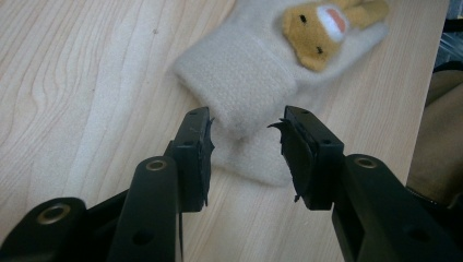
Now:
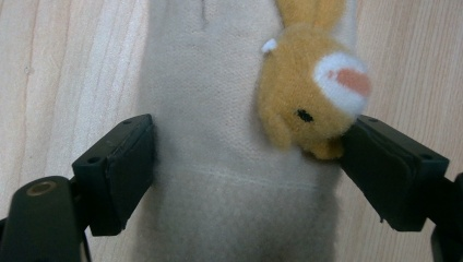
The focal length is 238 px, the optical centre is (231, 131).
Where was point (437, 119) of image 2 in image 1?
[396, 109]
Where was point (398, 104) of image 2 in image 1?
[373, 95]
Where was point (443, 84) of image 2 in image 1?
[401, 89]
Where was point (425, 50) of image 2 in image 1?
[391, 67]
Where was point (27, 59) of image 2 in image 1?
[155, 25]
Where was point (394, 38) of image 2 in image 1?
[374, 57]
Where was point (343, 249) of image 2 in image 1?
hidden
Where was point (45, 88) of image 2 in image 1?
[163, 44]
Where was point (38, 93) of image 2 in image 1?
[158, 45]
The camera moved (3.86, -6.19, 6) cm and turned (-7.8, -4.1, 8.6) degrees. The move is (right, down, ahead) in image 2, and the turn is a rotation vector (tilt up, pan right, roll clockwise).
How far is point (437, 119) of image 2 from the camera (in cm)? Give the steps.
Same point in image 1: (396, 109)
Lens distortion: small
Corrected for the turn = (396, 109) rotated by (7.8, 4.1, -8.6) degrees = (420, 45)
Disparity in y = 45 - 119 = -74 px
Pixels from centre = 45 - 131 = -86 px
Depth = (focal length · move down - pixels from centre · move ahead) / disparity = (238 · (-6.19) - (-86) · 6) / (-74) = (-1473.22 - (-516)) / (-74) = -957.22 / (-74) = 12.9 cm
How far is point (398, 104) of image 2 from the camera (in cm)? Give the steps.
Same point in image 1: (373, 95)
Lens distortion: small
Corrected for the turn = (373, 95) rotated by (7.8, 4.1, -8.6) degrees = (393, 34)
Disparity in y = 34 - 104 = -70 px
Pixels from centre = 34 - 131 = -97 px
Depth = (focal length · move down - pixels from centre · move ahead) / disparity = (238 · (-6.19) - (-97) · 6) / (-70) = (-1473.22 - (-582)) / (-70) = -891.22 / (-70) = 12.7 cm
